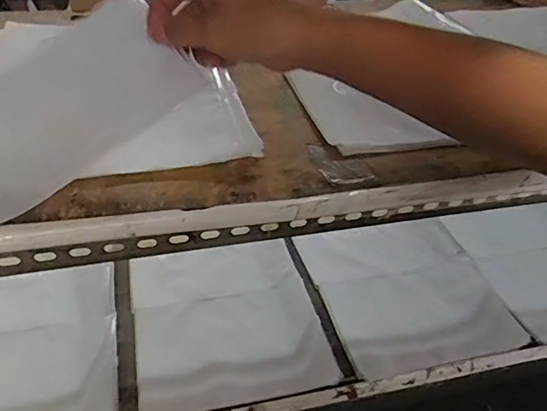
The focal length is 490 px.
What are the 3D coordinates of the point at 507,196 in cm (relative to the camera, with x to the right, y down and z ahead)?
(21.5, -0.9, 45.3)

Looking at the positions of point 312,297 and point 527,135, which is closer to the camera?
point 527,135

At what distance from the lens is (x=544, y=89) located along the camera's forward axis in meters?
0.323

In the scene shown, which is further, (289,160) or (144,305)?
(144,305)

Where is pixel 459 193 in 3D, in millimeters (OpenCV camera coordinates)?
(164, -10, 432)

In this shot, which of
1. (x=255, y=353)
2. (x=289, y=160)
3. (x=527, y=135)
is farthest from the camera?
(x=255, y=353)

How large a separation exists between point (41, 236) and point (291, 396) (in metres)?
0.405

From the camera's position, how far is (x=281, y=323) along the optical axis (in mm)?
705

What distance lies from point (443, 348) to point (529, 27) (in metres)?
0.595

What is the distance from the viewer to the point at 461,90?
34.6 centimetres

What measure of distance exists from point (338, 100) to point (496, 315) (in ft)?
1.526

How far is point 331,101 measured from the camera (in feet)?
1.569

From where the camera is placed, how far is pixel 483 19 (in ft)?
2.839

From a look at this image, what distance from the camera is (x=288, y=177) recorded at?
0.411 m

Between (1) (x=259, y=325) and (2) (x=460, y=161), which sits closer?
(2) (x=460, y=161)

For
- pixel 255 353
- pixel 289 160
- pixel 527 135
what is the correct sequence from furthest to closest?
1. pixel 255 353
2. pixel 289 160
3. pixel 527 135

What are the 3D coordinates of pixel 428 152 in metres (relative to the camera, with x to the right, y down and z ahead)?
(0.143, -0.049, 0.454)

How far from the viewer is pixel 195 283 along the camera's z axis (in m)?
0.740

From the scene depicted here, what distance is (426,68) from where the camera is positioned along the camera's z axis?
1.133 feet

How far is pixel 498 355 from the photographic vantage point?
2.290ft

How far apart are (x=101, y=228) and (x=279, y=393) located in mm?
383

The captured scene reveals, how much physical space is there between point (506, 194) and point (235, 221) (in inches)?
9.91

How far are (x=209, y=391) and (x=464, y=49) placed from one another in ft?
1.649
